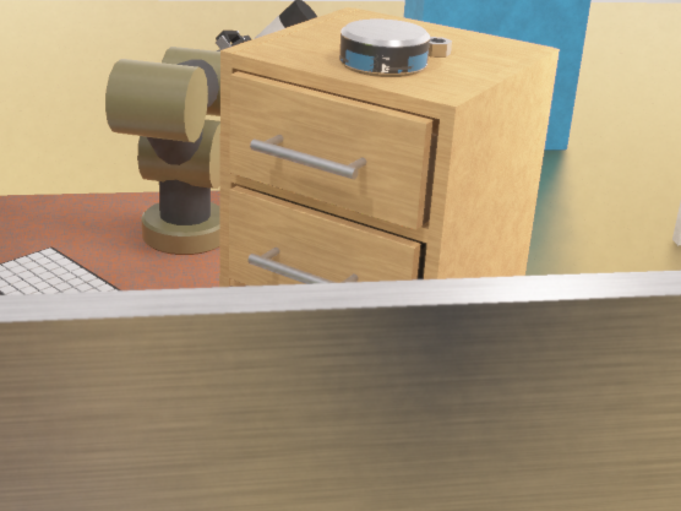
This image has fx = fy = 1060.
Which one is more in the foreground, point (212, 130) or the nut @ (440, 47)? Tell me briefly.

Of point (212, 130) and the nut @ (440, 47), the camera is closer to the nut @ (440, 47).

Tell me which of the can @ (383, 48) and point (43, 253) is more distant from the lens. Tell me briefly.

Out of the can @ (383, 48) and point (43, 253), the one further from the camera is point (43, 253).

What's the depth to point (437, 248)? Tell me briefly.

Point (437, 248) lies at roughly 99 centimetres from the camera.

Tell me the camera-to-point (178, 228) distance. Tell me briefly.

In camera coordinates, point (178, 228) has a depth of 147 centimetres.

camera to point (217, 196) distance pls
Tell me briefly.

Point (217, 196) appears at a camera distance of 166 centimetres.

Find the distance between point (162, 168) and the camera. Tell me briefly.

The camera sees point (162, 168) at a depth of 143 centimetres.

